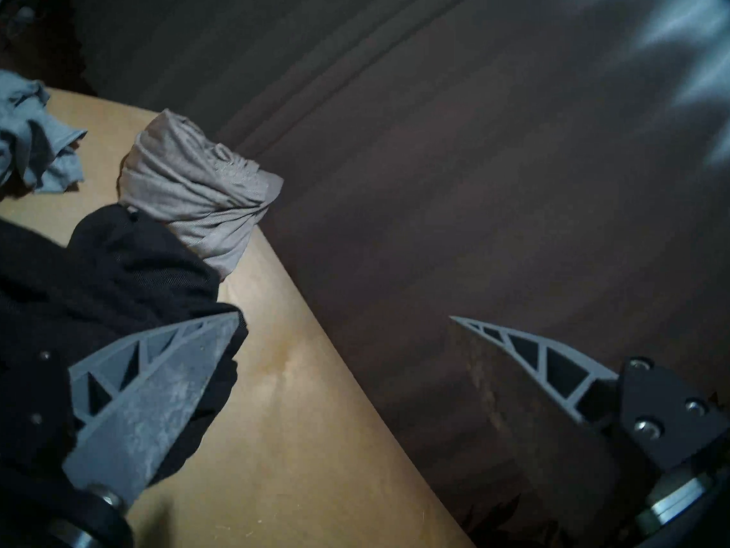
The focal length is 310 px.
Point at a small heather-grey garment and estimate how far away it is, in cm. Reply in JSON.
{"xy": [193, 185], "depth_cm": 36.4}
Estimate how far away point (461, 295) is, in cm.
102.8
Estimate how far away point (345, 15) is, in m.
1.030
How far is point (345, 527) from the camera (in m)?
0.334
